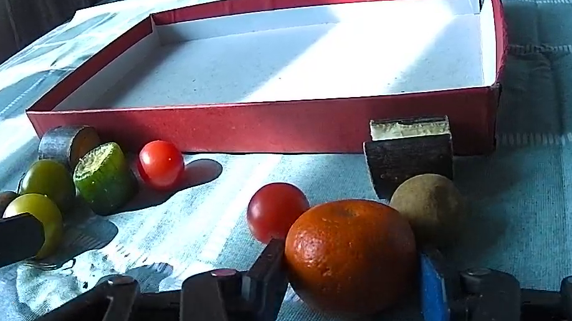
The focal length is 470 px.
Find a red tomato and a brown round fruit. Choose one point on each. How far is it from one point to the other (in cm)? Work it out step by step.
Red tomato: at (276, 209), depth ≈ 18.2 cm
Brown round fruit: at (429, 206), depth ≈ 16.5 cm
Offset across the image ≈ 5.7 cm
Depth offset = 18.2 - 16.5 = 1.7 cm
Straight-line distance = √(offset across the image² + depth offset²) = √(5.7² + 1.7²) = 5.9 cm
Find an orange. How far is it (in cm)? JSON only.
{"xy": [351, 253], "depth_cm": 12.2}
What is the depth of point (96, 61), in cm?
35.5
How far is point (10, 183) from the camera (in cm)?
26.8
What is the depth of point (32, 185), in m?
0.22
